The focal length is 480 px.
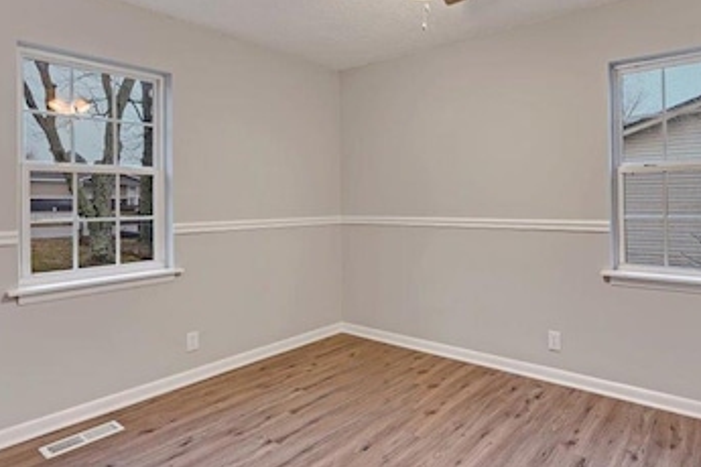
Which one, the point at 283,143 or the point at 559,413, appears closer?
the point at 559,413

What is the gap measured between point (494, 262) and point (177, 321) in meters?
2.23

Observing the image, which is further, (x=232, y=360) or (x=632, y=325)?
(x=232, y=360)

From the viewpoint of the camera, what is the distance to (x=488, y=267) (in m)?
3.50

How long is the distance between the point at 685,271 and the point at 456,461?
5.71ft

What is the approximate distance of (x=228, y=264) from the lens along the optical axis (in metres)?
3.71

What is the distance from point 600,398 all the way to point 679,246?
3.42 feet

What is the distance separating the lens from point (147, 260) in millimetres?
3402

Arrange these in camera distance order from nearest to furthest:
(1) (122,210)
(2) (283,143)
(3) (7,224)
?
1. (3) (7,224)
2. (1) (122,210)
3. (2) (283,143)

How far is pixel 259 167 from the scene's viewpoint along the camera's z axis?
385cm

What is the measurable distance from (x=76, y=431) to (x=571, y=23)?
3.78 metres

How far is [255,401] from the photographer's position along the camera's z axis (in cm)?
316

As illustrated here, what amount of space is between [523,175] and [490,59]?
35.0 inches

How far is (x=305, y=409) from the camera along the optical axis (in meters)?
3.00

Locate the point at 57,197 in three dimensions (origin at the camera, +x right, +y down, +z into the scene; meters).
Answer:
(-1.65, -0.23, 2.97)

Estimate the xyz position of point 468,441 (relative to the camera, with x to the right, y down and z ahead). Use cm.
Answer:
(63, 106, 253)

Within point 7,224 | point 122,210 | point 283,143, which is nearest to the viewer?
point 7,224

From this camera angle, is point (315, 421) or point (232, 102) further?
point (232, 102)

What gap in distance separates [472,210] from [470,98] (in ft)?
2.77

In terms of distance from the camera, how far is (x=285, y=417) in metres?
2.91

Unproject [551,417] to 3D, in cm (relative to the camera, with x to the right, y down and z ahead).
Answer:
(116, 103, 272)

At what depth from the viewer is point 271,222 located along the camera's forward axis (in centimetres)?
397

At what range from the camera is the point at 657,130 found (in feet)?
8.91
